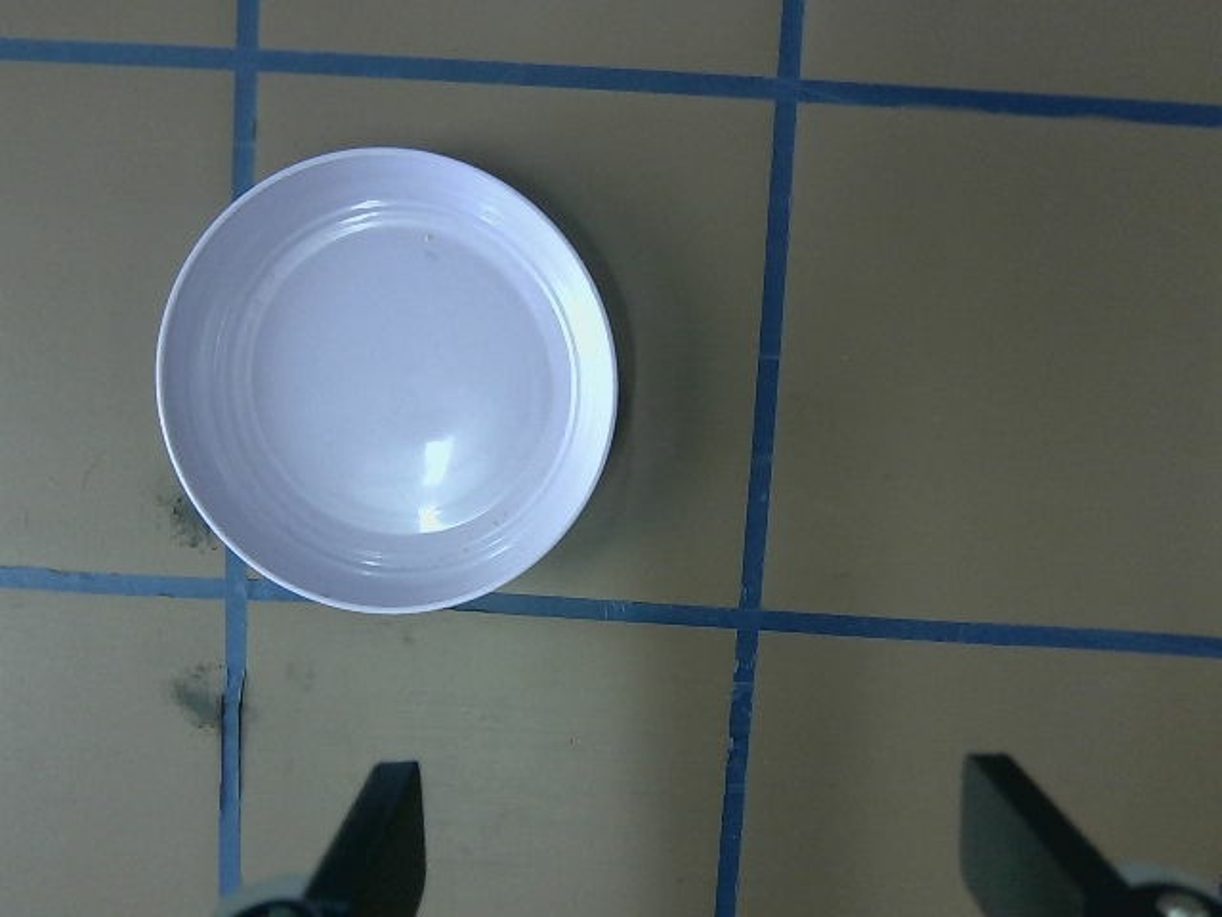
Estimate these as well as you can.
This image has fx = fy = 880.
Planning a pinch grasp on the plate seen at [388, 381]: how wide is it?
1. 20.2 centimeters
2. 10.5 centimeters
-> 1
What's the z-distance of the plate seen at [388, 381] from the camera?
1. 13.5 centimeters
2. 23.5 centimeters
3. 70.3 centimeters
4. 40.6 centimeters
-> 4
